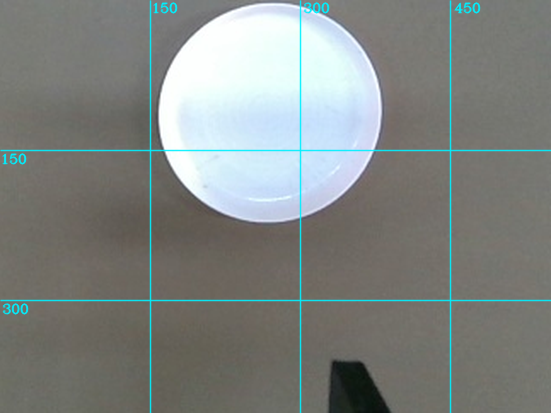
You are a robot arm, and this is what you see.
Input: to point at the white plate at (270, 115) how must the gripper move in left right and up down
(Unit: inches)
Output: right by 3.4, up by 1.2
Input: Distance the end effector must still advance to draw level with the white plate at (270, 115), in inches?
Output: 15.8
